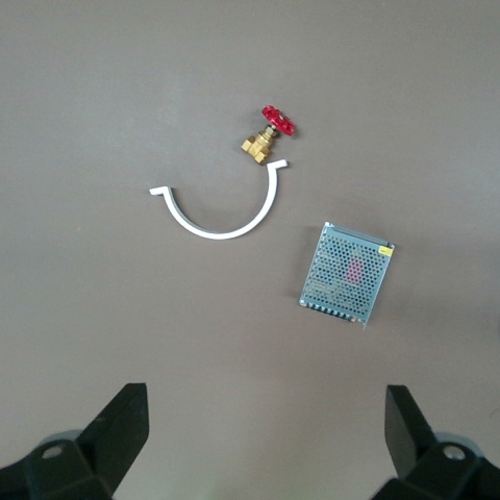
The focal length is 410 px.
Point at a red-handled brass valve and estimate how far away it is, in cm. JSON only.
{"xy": [257, 146], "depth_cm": 55.5}
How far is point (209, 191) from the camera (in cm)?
59.2
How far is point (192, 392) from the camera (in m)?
0.649
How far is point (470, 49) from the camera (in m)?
0.545
